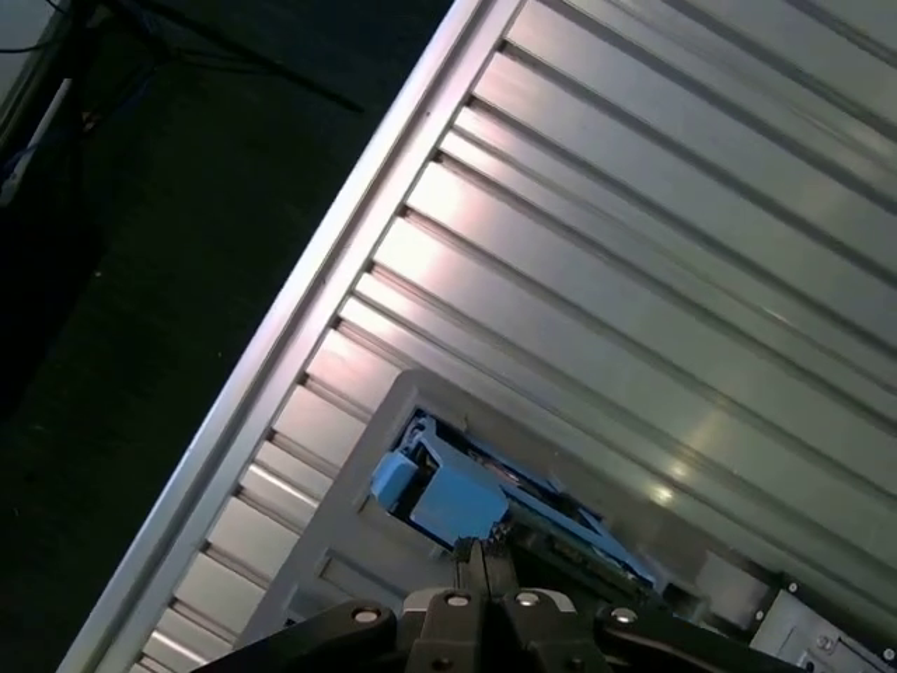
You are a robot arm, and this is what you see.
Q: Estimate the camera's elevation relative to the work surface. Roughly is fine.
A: Approx. 34 centimeters.
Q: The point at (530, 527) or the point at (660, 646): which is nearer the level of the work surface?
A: The point at (530, 527).
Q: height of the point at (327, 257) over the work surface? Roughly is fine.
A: Approx. 0 centimeters.
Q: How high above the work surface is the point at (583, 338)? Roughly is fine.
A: Approx. 0 centimeters.
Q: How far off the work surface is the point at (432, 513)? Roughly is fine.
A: Approx. 16 centimeters.
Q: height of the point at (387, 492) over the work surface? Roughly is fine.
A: Approx. 16 centimeters.
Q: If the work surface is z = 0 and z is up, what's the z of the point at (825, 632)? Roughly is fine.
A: Approx. 3 centimeters.
